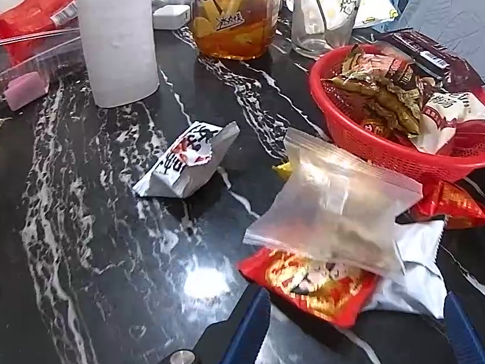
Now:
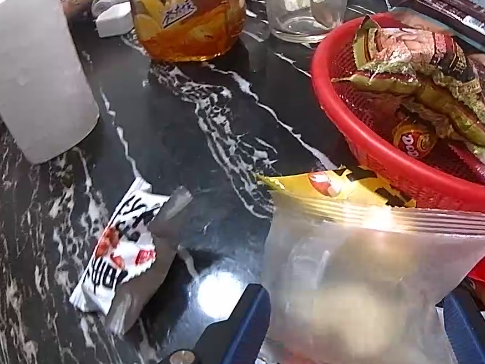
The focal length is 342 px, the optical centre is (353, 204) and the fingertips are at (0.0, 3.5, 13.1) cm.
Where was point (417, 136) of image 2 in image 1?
[374, 127]
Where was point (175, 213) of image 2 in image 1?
[228, 136]
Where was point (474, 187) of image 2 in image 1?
[406, 148]
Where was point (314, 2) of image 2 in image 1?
[327, 29]
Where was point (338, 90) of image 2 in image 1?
[325, 86]
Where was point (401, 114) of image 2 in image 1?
[366, 110]
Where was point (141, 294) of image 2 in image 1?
[195, 180]
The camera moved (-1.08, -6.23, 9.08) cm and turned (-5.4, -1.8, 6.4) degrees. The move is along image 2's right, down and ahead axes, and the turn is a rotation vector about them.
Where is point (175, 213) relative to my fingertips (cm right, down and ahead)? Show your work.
Same point in image 1: (228, 136)
Lens distortion: noticeable, but triangulation still works here
Without the rotation = (228, 136) rotated by (5.4, 1.8, -6.4) degrees = (229, 117)
Disparity in y = 117 - 213 = -96 px
Pixels from centre = 117 - 204 = -87 px
Depth = (focal length * move down - pixels from centre * move ahead) / disparity = (342 * (-6.23) - (-87) * 9.08) / (-96) = (-2130.66 - (-789.96)) / (-96) = -1340.7 / (-96) = 14.0 cm
Right of the camera ~ -8.1 cm
Down from the camera ~ 0.4 cm
From the fingertips = (right, down, depth) - fingertips = (-8.1, 0.4, 14.0) - (0.0, 3.5, 13.1) = (-8.1, -3.1, 0.9) cm
Would the fingertips close on that exact spot? no
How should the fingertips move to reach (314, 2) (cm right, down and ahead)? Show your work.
Same point in image 1: (327, 29)
Lens distortion: too large to triangulate
Depth by eye ~ 25.2 cm
Right of the camera ~ -3.3 cm
Down from the camera ~ -17.1 cm
From the fingertips = (right, down, depth) - fingertips = (-3.3, -17.1, 25.2) - (0.0, 3.5, 13.1) = (-3.3, -20.6, 12.1) cm
Would the fingertips close on that exact spot? no
